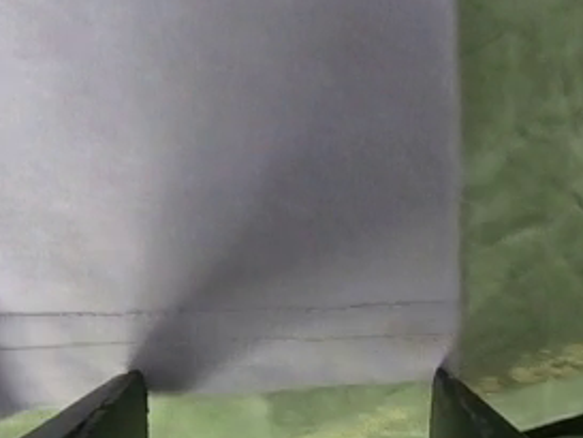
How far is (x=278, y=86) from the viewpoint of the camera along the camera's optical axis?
0.11 meters

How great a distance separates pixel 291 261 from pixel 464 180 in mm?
30

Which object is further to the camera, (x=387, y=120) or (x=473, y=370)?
(x=473, y=370)

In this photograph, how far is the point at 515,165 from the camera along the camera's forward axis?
0.388 feet

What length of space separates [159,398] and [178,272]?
3.4cm

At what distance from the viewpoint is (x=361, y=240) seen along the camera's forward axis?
0.420 ft

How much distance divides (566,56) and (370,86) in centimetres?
2.5

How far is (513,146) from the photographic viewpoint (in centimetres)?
11.7

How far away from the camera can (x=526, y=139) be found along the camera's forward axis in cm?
11.6

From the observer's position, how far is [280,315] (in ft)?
0.46

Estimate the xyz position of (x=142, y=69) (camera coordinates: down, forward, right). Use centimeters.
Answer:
(-2.0, 11.3, -2.0)

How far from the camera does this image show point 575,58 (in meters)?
0.11

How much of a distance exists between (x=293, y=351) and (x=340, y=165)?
0.04 meters

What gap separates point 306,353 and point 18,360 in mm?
52

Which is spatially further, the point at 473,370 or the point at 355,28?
the point at 473,370

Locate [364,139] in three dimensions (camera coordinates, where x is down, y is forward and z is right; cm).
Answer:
(-1.1, 11.7, 1.0)

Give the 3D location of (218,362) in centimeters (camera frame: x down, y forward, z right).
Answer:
(2.6, 14.8, -1.3)

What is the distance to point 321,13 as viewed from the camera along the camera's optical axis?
0.11 meters

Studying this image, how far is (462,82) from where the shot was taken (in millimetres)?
111

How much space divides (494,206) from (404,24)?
0.03 m
